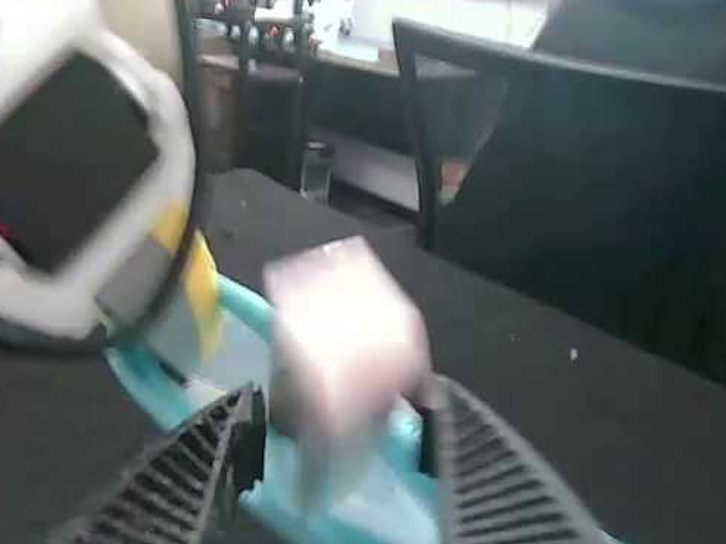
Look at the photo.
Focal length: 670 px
The distance from the camera to the point at (74, 232) is 11.2 cm.
In terms of distance to the camera, between the pouch at (348, 524) and the point at (516, 171) the larger belongs to the point at (516, 171).
Of the point at (645, 16) and the point at (689, 84), nearest the camera position is the point at (689, 84).
From the camera's viewpoint, the farther of the point at (206, 431) and the point at (420, 46) is the point at (420, 46).
A straight line from the pouch at (348, 524) to the point at (74, 232) would be 8.3 cm long.
Looking through the camera, the point at (261, 64) is about 220.8 cm away.
